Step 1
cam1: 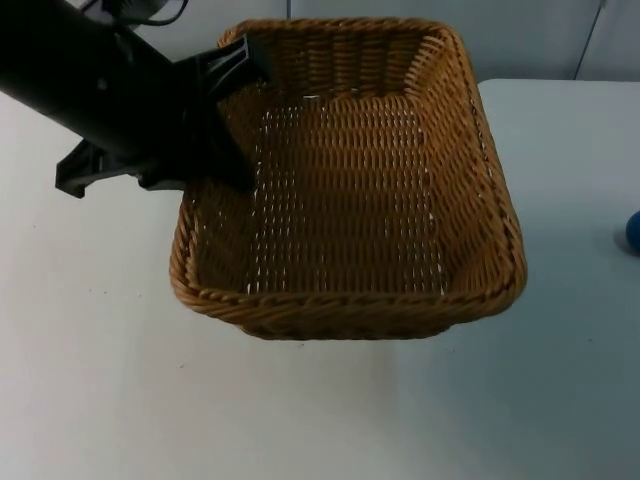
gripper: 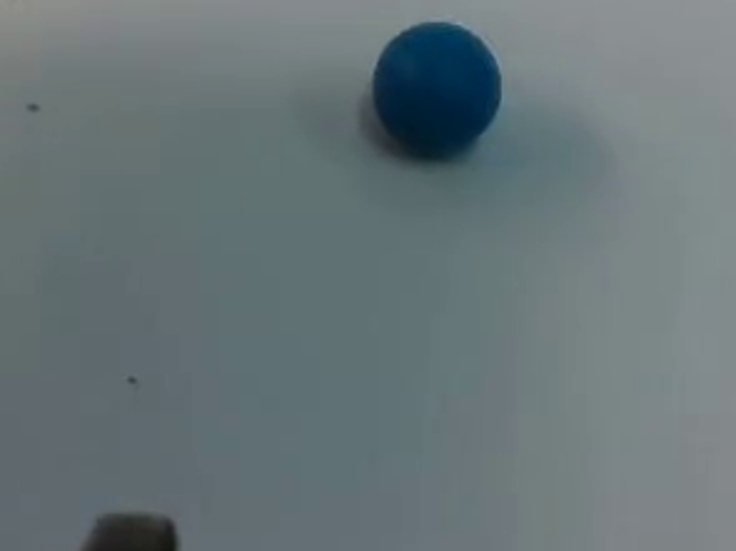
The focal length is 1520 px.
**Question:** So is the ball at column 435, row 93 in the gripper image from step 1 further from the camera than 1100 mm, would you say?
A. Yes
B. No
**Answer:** B.

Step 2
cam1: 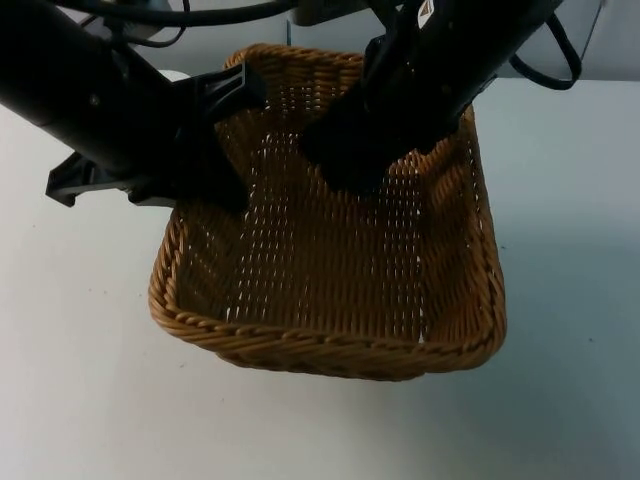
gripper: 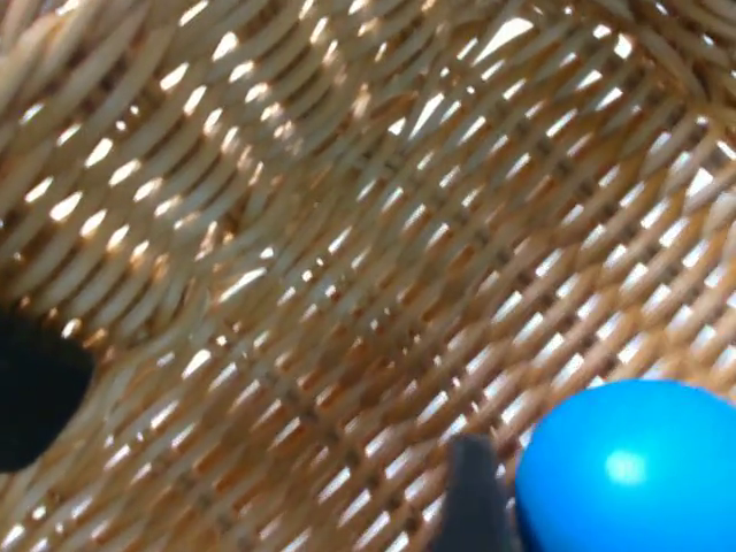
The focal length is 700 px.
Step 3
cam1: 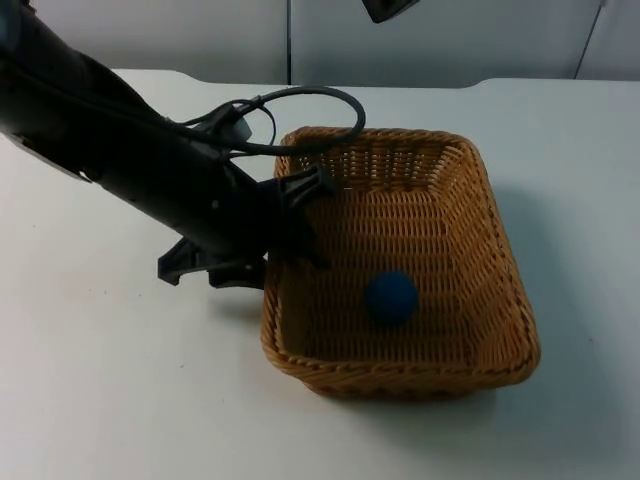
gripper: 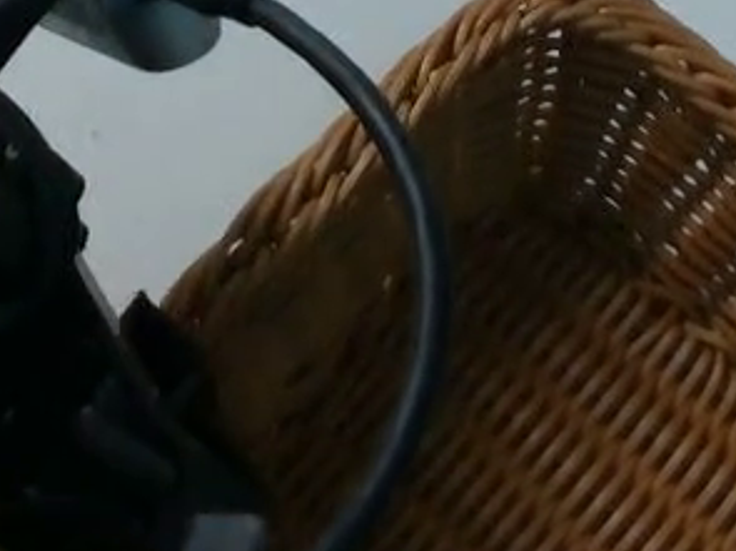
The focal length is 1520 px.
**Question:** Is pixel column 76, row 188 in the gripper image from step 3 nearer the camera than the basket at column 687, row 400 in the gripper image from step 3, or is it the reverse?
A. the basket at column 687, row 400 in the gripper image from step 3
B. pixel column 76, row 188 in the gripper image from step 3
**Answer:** B.

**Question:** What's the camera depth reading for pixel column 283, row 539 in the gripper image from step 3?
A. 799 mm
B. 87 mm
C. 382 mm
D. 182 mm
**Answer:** C.

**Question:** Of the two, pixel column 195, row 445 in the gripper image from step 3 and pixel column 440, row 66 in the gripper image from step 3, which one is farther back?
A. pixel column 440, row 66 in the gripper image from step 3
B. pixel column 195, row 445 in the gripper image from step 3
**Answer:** A.

